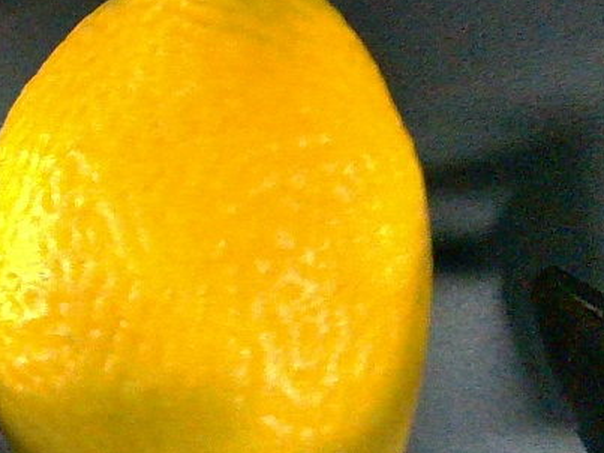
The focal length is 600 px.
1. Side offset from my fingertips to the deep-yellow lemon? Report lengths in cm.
left: 1.0
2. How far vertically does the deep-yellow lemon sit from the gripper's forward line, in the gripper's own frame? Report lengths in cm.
up: 3.1
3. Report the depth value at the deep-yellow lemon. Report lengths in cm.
6.3
